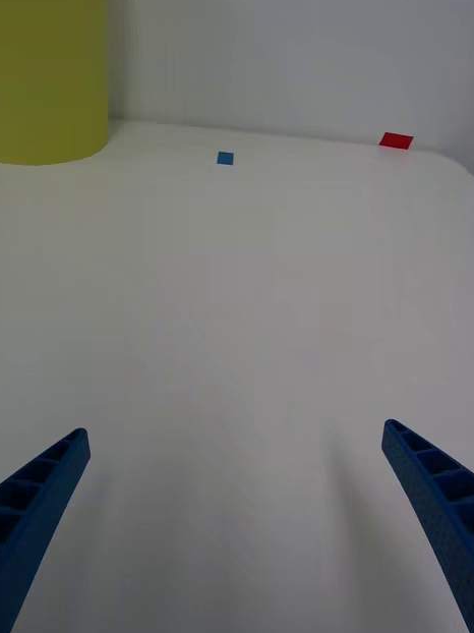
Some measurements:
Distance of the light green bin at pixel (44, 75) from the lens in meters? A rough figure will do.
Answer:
The camera is 0.36 meters from the light green bin at pixel (44, 75).
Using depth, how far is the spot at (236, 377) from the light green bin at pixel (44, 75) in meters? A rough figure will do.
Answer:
The distance is about 0.33 meters.
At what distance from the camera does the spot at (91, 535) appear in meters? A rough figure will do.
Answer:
0.16 meters from the camera.
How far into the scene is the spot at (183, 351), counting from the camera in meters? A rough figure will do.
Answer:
Roughly 0.24 meters.
